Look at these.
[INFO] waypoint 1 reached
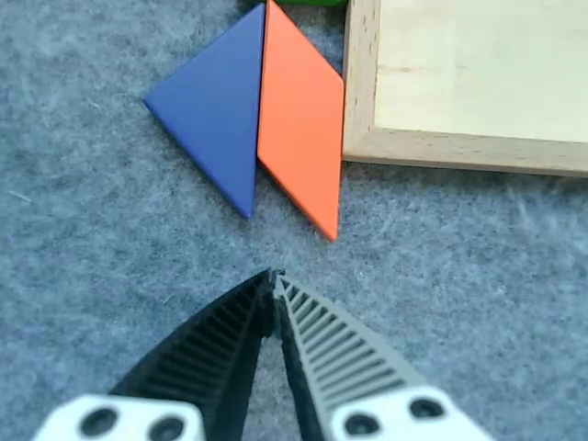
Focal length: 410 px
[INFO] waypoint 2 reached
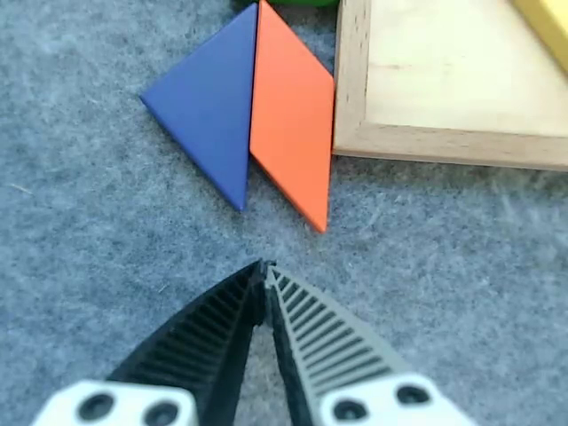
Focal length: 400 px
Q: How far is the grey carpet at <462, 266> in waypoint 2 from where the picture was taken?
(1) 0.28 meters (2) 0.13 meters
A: 2
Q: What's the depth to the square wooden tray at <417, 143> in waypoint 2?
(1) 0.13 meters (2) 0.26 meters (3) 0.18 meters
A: 1
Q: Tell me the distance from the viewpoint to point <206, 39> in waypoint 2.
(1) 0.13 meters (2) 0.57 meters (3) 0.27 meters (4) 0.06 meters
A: 1
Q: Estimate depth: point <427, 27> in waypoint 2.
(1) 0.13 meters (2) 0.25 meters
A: 1
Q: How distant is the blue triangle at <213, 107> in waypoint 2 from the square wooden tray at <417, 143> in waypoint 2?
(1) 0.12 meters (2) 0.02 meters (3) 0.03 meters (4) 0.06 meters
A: 4
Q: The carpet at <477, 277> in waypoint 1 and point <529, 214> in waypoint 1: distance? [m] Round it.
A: 0.03 meters
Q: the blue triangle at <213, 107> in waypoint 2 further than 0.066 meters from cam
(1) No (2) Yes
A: 2
